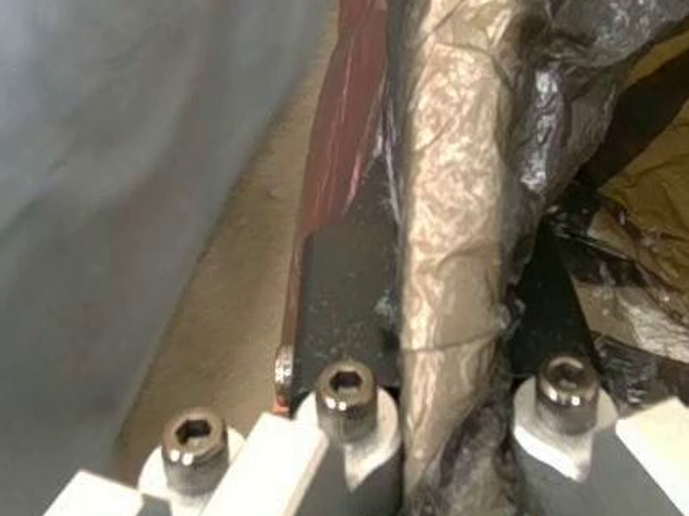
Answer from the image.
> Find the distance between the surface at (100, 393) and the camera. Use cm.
~41cm
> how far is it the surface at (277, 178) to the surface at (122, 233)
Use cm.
~24cm
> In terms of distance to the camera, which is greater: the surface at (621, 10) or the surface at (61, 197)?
the surface at (61, 197)
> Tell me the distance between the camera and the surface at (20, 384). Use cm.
~34cm
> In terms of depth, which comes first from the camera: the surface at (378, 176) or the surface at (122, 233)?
the surface at (378, 176)
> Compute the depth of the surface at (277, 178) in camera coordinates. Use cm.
~63cm
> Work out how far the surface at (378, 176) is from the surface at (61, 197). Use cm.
~25cm
